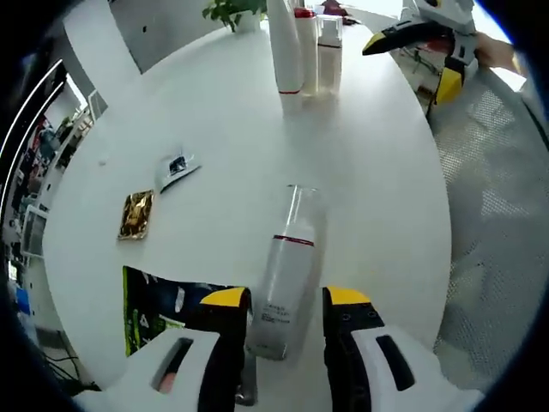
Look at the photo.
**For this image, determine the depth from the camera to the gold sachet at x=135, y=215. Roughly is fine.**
0.17 m

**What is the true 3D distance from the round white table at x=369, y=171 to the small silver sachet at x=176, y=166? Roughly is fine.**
0.22 m

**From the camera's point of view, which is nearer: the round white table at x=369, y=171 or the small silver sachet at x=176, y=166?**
The round white table

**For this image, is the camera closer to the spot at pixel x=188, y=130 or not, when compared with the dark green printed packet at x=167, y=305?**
No

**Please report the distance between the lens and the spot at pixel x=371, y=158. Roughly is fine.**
0.17 m

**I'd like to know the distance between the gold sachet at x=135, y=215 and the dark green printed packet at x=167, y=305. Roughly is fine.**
0.12 m

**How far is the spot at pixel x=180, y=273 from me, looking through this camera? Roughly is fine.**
0.14 m

